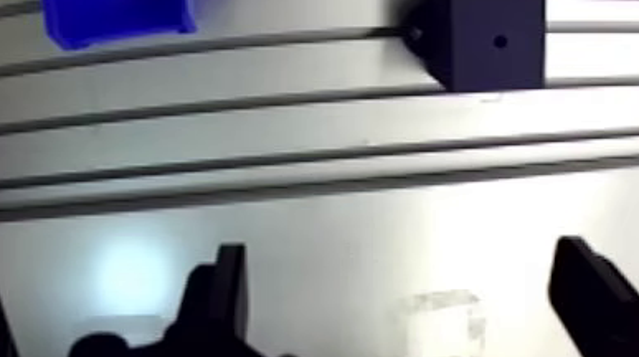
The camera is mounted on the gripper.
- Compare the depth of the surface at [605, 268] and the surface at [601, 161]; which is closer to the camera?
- The surface at [605, 268] is closer to the camera.
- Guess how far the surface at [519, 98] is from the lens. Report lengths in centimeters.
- Somewhere near 53cm.
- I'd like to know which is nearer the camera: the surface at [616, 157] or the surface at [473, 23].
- That would be the surface at [473, 23].
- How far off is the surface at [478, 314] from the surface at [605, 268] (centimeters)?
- 46cm
